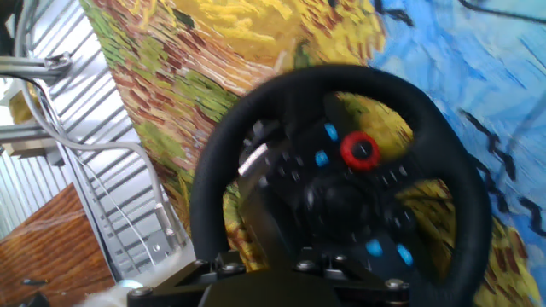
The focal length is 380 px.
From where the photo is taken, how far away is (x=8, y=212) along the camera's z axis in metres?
0.94

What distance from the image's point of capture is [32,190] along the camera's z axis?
2.906ft

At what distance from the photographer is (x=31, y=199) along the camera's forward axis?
35.41 inches

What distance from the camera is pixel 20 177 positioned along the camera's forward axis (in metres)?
0.90

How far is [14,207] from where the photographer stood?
92.4 cm

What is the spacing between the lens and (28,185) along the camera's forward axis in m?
0.89

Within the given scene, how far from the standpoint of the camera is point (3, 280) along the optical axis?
96.9 centimetres

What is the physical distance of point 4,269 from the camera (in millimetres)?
963
